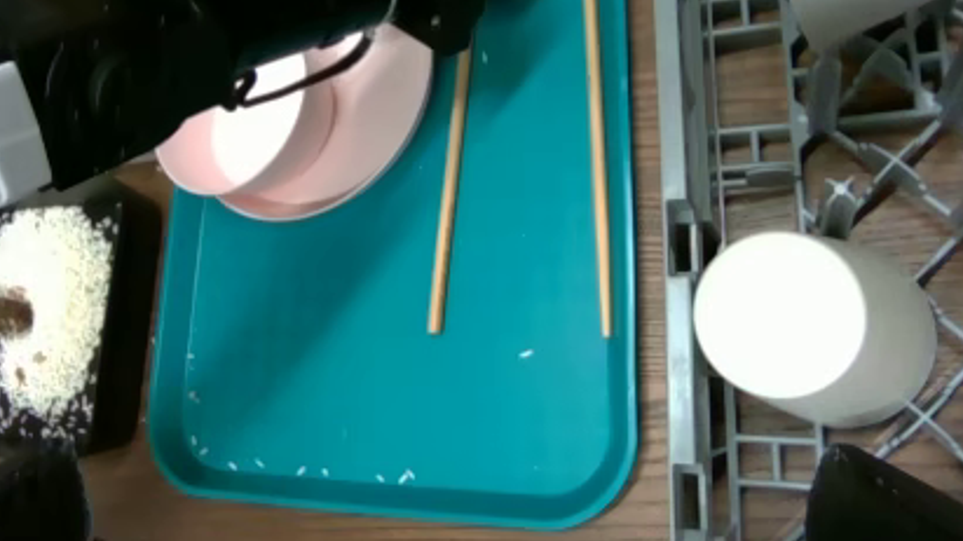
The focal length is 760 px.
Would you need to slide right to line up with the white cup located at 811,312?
yes
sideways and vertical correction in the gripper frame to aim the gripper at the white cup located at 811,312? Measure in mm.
120 mm right / 64 mm down
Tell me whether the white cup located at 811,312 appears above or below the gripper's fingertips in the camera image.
above
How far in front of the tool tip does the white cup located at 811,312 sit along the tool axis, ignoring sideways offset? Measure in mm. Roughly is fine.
roughly 141 mm
